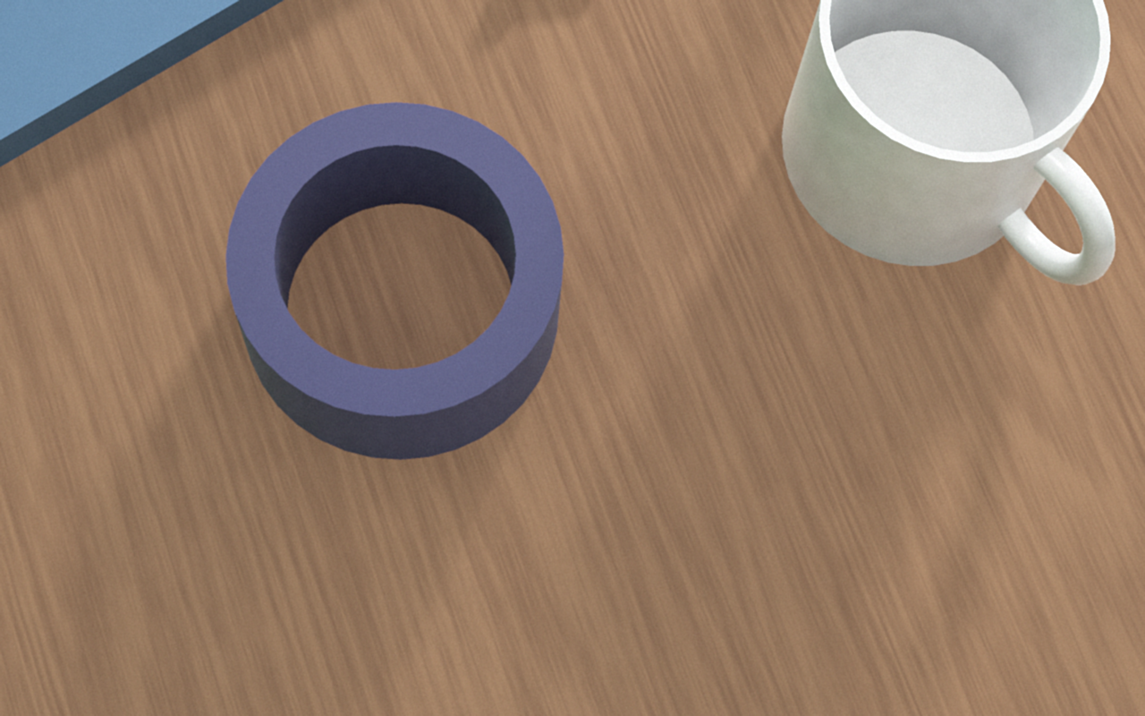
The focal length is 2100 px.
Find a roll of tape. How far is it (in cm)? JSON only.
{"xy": [372, 175], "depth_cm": 69.5}
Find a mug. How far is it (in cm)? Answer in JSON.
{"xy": [954, 104], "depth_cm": 73.6}
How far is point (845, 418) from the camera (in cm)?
70.2
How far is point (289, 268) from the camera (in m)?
0.698
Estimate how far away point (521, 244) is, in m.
0.666
